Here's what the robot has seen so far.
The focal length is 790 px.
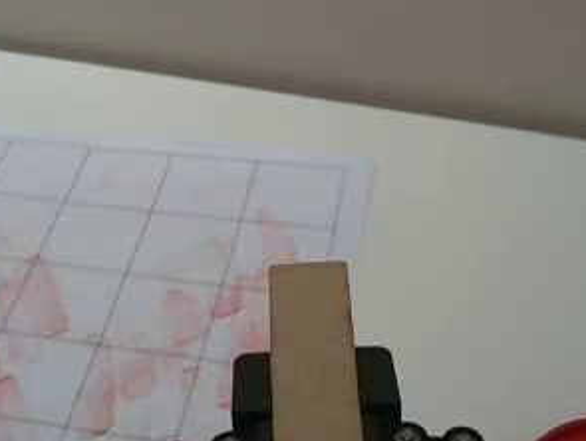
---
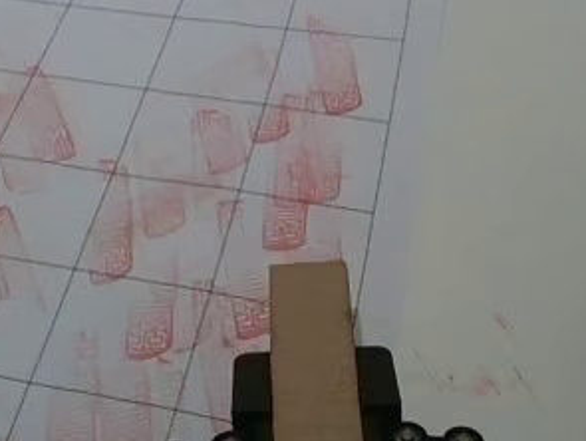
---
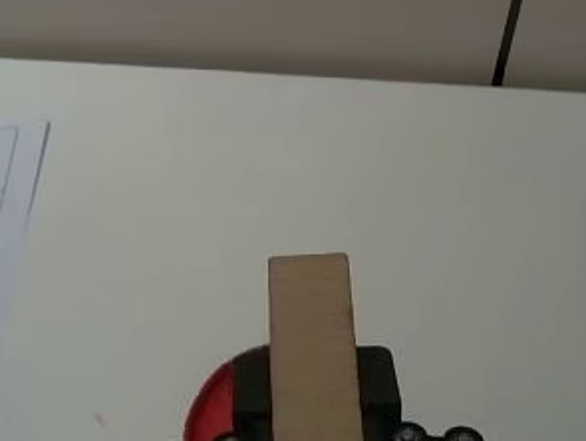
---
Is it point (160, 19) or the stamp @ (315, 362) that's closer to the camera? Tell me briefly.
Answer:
The stamp @ (315, 362) is the nearer one.
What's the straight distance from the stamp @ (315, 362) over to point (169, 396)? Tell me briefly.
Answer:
They're about 4.1 in apart.
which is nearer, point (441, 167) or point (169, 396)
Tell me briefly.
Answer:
Going with point (169, 396).
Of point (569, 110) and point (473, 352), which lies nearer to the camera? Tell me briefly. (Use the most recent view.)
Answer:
The nearer one is point (473, 352).
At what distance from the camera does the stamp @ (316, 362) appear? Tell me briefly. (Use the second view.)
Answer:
Around 6.4 in.
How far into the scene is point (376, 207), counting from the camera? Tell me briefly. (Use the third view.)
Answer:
Roughly 11.5 in.
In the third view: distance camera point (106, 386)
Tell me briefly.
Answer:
I'd estimate 10.0 in.
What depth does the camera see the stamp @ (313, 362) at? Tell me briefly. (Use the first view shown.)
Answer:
That's 6.4 in.
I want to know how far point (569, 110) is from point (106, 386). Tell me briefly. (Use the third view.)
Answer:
About 8.1 in.
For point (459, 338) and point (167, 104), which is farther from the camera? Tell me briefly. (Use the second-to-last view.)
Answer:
point (167, 104)
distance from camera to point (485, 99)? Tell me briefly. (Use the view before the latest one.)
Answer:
That's 9.1 in.
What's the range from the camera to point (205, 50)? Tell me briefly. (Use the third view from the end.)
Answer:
14.2 in, roughly.
